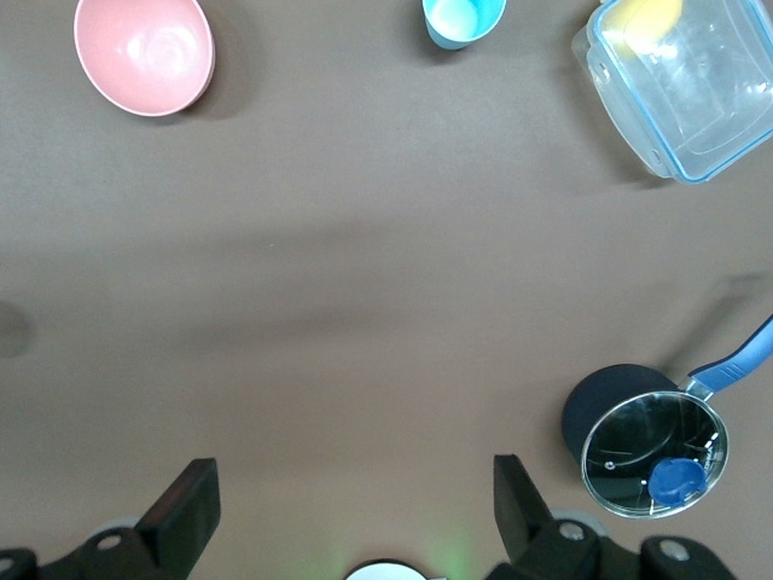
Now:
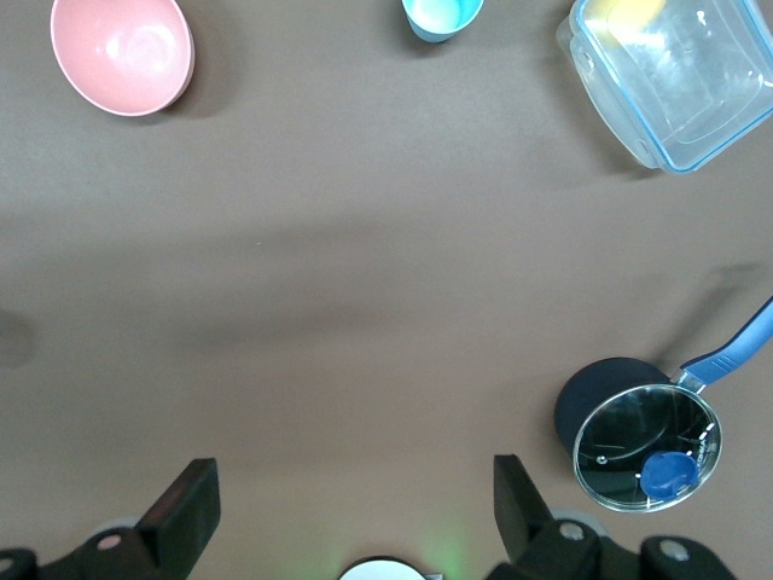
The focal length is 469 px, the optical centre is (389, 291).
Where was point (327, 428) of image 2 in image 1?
[335, 430]
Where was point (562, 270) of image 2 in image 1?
[572, 276]
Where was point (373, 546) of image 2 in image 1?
[377, 549]
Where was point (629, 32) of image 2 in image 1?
[645, 43]
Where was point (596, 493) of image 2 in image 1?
[603, 499]
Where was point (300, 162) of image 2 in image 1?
[315, 165]
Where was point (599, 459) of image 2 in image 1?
[607, 465]
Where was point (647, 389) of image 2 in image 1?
[656, 396]
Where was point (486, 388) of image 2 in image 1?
[494, 392]
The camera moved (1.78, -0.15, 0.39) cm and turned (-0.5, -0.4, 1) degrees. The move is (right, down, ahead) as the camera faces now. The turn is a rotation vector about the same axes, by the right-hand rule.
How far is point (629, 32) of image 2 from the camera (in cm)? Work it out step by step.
In image 1: (645, 43)
Lens distortion: small
Corrected for the turn = (645, 43) rotated by (0.5, 0.4, -1) degrees = (646, 32)
Disparity in x = 646 − 629 = 17 px
Pixels from centre = 646 − 389 = 257 px
Depth = (focal length × move right − pixels from centre × move ahead) ÷ disparity = (469 × 1.78 − 257 × 0.39) ÷ 17 = (834.82 − 100.23) ÷ 17 = 734.59 ÷ 17 = 43.2 cm
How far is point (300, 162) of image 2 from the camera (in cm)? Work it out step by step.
In image 1: (315, 165)
Lens distortion: small
Corrected for the turn = (315, 165) rotated by (0.5, 0.4, -1) degrees = (316, 162)
Disparity in x = 316 − 300 = 16 px
Pixels from centre = 316 − 389 = -73 px
Depth = (focal length × move right − pixels from centre × move ahead) ÷ disparity = (469 × 1.78 − (-73) × 0.39) ÷ 16 = (834.82 − (-28.47)) ÷ 16 = 863.29 ÷ 16 = 54.0 cm
